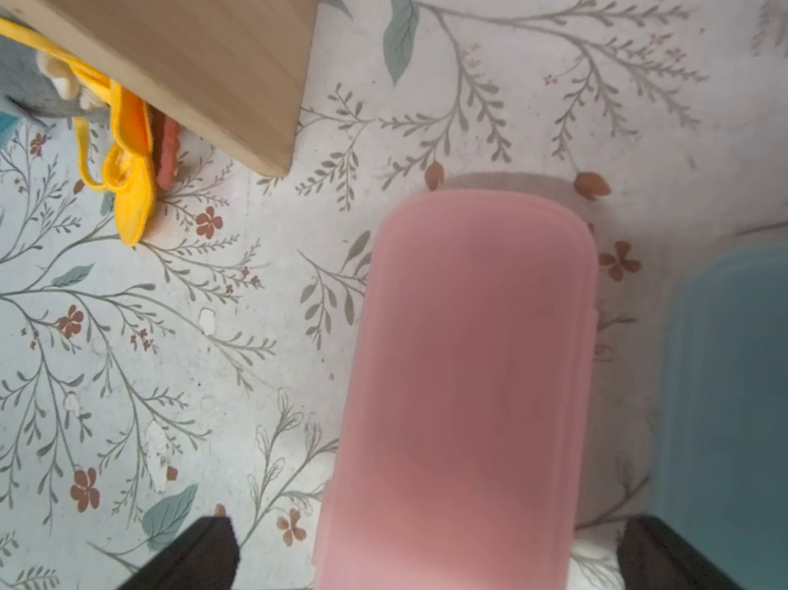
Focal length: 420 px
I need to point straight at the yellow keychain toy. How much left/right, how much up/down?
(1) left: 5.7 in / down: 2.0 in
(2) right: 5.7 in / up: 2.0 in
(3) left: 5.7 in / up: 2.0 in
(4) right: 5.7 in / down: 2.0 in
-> 3
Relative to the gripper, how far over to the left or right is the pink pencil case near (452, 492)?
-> Right: 0.3 in.
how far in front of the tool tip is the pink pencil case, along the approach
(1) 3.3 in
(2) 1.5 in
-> 2
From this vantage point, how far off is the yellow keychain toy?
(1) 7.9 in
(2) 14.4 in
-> 1
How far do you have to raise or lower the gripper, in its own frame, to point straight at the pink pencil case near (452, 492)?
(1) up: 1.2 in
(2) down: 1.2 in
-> 2
